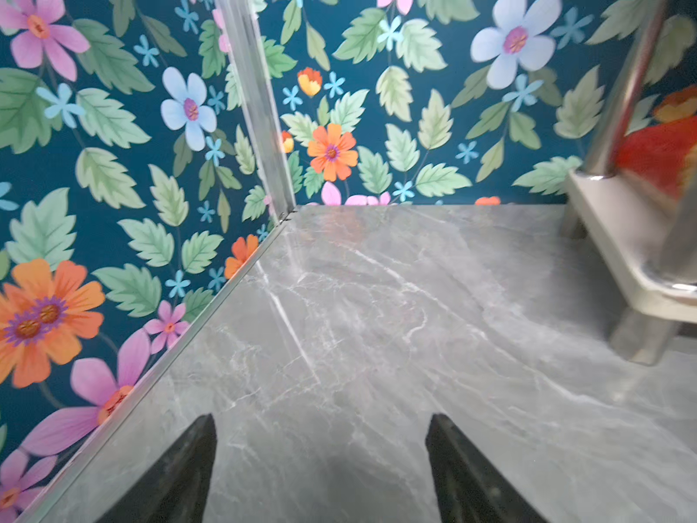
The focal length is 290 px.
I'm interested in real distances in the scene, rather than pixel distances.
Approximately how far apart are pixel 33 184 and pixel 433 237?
401mm

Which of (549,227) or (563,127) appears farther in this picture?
(563,127)

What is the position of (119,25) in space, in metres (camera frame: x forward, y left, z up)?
(0.276, 0.230, 0.222)

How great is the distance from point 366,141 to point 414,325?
1.010 feet

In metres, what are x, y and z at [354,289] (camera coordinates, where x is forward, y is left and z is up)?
(0.319, -0.005, -0.029)

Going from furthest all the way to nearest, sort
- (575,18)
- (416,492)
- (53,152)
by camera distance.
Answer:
(575,18) → (53,152) → (416,492)

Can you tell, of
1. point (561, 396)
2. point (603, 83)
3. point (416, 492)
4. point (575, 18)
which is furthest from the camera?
point (603, 83)

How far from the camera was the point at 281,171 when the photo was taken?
523mm

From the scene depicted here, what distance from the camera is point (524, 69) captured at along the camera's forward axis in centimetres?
37.9

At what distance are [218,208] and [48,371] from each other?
25.9 cm

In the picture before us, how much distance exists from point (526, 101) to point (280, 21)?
349mm

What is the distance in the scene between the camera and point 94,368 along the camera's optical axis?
10.52 inches

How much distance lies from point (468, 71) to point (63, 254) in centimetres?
48.9

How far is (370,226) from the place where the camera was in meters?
0.425

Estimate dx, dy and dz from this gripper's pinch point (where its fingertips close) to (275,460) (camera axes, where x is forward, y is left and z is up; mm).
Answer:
(96, 40, -72)

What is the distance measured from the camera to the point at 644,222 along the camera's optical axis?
0.238 m

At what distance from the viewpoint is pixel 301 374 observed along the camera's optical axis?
0.787 ft

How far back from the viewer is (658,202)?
0.820 feet

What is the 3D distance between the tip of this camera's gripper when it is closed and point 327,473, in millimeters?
113

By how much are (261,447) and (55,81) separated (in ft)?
1.074

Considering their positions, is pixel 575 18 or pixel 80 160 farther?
pixel 575 18

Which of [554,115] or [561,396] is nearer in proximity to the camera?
[561,396]

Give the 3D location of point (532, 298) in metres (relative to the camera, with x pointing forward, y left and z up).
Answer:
(0.280, -0.165, -0.032)

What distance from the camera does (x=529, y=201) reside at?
0.452m

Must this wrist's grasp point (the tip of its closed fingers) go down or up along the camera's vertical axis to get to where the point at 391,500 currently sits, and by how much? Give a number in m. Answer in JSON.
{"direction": "down", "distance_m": 0.076}

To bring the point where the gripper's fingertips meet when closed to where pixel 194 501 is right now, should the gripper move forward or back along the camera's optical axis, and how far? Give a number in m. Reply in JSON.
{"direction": "back", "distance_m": 0.034}

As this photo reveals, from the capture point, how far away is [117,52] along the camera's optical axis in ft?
0.905
